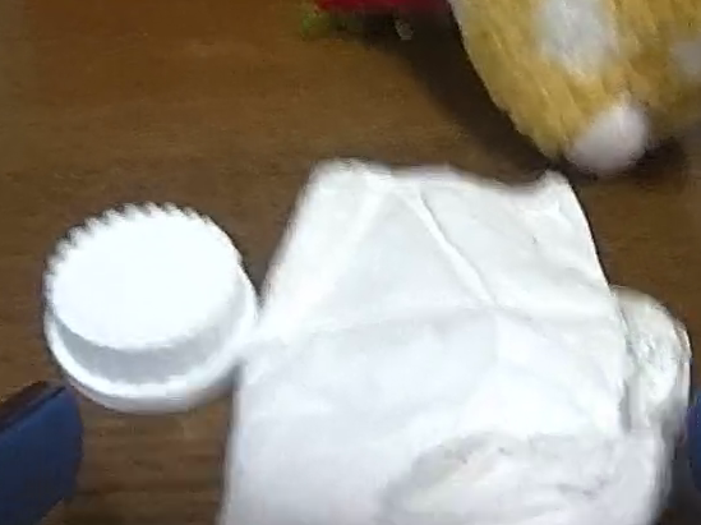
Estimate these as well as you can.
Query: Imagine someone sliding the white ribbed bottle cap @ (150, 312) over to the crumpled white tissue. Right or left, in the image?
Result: Right
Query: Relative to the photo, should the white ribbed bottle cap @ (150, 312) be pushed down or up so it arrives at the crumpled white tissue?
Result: Down
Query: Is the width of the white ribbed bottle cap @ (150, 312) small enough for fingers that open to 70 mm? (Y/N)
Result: Y
